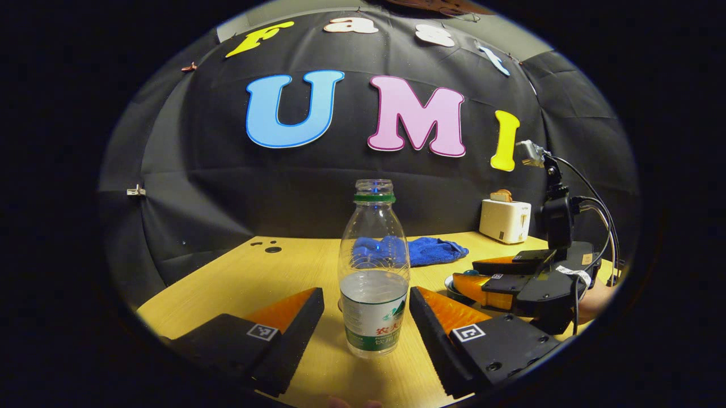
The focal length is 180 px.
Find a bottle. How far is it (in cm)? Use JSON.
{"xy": [374, 261], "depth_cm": 11.7}
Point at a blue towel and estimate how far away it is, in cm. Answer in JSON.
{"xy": [432, 251], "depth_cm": 44.3}
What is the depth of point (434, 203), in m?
0.61
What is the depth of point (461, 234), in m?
0.65
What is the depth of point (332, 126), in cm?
47.2
